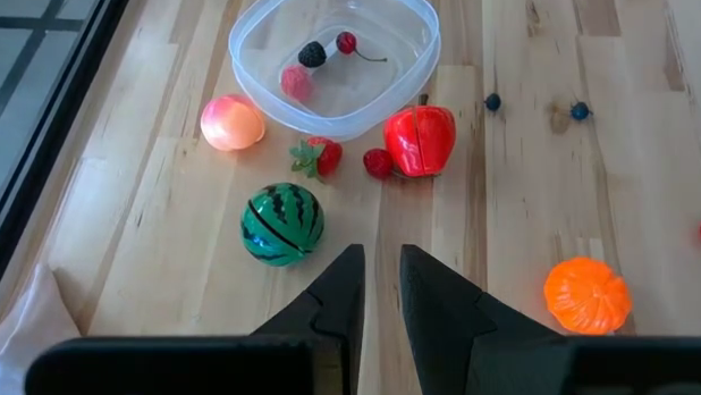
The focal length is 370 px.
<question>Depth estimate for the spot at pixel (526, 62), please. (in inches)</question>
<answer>13.8 inches</answer>
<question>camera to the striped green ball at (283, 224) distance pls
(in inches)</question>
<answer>9.9 inches</answer>
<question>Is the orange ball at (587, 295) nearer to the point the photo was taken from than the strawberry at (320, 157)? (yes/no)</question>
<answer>yes</answer>
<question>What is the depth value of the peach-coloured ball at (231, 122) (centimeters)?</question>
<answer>31.1 centimeters</answer>
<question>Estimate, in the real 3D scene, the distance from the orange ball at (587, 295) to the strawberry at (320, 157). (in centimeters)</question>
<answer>21.7 centimeters</answer>
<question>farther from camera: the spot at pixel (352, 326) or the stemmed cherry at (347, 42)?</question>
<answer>the stemmed cherry at (347, 42)</answer>
